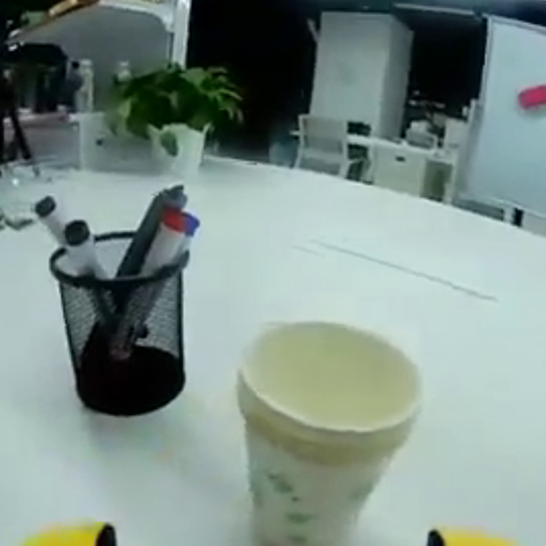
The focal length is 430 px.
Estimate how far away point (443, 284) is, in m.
0.53
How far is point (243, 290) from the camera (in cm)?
45.3
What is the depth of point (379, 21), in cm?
457.7
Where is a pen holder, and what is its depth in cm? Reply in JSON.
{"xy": [123, 320], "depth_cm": 23.5}
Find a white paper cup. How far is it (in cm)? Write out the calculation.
Location: (326, 388)
Edges: (247, 440), (404, 440)
Size in pixels = 404 - 247 = 157 px
Real size ~ 5.8 cm
Distance = focal length * real size / size in pixels = 430 * 5.8 / 157 = 15.9 cm
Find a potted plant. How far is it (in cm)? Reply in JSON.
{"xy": [168, 106], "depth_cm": 93.9}
